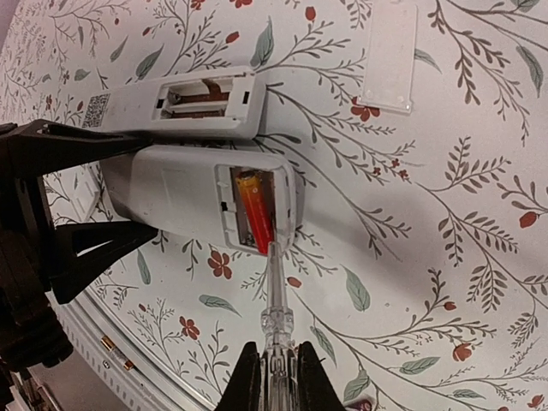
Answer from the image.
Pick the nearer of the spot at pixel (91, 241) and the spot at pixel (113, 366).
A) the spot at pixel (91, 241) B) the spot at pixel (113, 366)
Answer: A
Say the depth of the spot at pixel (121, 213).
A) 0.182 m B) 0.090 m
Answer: A
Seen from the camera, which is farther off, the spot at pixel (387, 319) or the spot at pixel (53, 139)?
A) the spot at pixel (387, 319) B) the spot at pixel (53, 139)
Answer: A
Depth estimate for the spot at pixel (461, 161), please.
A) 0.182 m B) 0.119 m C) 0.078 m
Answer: B
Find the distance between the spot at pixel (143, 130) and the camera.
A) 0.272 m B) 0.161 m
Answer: B
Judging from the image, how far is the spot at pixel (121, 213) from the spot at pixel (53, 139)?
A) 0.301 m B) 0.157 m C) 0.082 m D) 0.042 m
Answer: C
